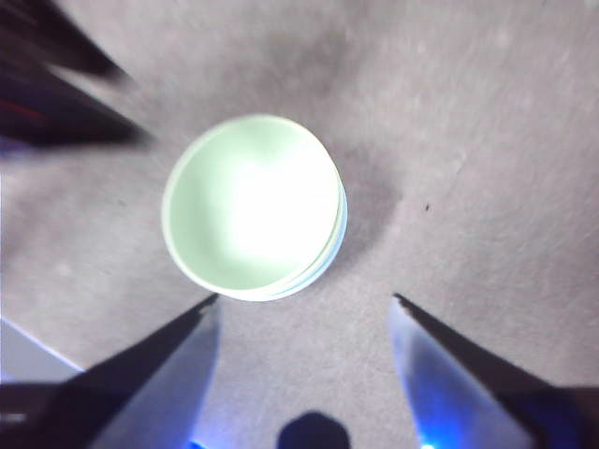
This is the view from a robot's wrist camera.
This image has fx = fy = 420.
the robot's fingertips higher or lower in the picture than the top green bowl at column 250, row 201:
lower
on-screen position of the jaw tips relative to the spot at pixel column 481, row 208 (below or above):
below
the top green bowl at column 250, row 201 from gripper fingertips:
25.4 cm
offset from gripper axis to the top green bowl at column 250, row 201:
left by 5.0 cm, then down by 4.7 cm
